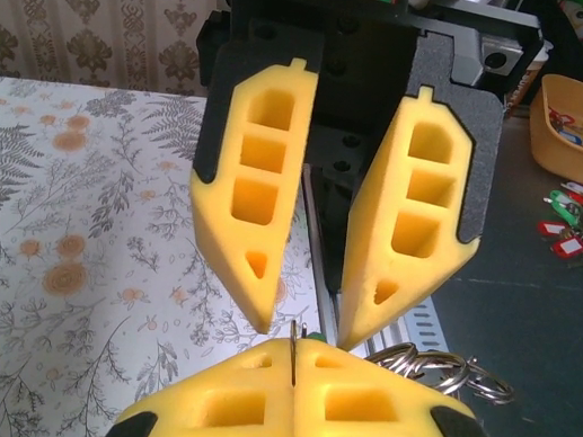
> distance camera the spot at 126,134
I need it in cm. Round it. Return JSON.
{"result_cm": 59}
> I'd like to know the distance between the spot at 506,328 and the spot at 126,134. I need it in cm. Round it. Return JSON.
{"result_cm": 53}
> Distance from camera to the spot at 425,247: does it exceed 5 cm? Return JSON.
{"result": true}
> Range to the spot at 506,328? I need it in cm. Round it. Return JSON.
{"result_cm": 49}
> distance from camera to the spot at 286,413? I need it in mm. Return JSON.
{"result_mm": 65}
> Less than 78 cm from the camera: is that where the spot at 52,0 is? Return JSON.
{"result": true}
